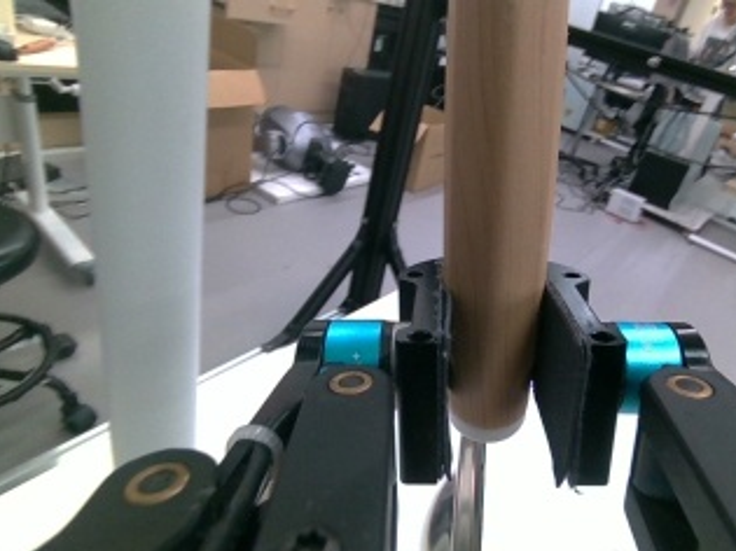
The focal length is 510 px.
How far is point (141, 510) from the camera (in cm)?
5.1
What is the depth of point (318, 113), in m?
3.13
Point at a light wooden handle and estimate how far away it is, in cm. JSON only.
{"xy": [505, 33], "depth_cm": 7.5}
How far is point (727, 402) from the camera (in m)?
0.07
